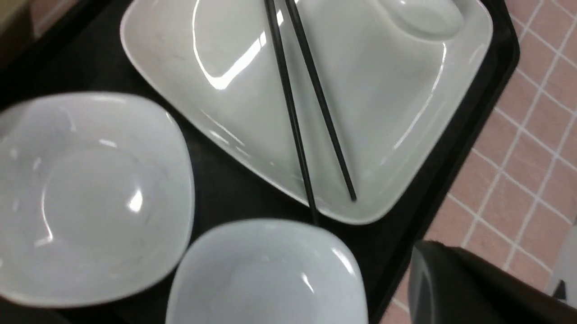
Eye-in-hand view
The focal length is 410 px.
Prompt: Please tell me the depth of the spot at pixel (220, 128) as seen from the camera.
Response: approximately 29.7 cm

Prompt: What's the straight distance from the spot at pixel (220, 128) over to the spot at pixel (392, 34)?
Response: approximately 16.8 cm

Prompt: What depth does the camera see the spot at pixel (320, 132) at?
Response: approximately 31.3 cm

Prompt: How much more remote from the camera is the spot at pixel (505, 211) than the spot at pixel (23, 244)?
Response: approximately 9.4 cm

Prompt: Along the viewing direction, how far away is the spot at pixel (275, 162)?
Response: approximately 30.0 cm

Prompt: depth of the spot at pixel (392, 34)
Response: approximately 34.4 cm

